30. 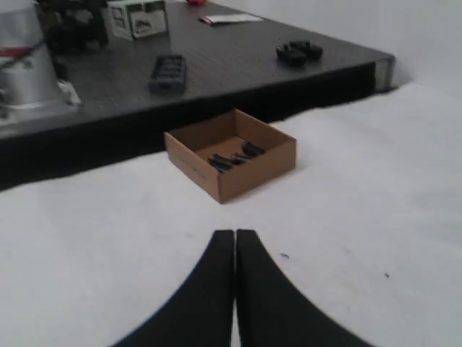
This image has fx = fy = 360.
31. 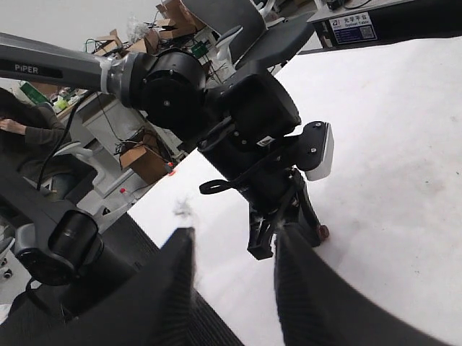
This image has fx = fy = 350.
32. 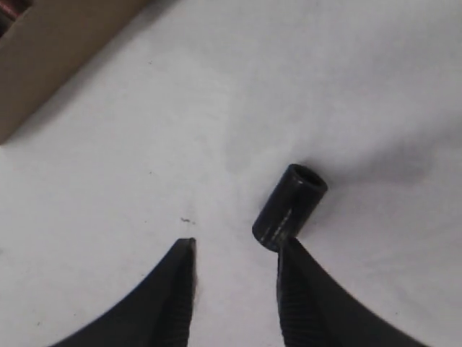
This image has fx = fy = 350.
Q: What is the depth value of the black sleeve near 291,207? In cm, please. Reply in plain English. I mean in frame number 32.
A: About 13.9 centimetres from the camera.
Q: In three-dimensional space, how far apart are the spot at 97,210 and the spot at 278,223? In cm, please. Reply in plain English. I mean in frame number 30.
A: It's about 24.3 centimetres.
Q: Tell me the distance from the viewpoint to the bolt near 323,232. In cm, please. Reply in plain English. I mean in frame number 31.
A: The depth is 42.1 centimetres.
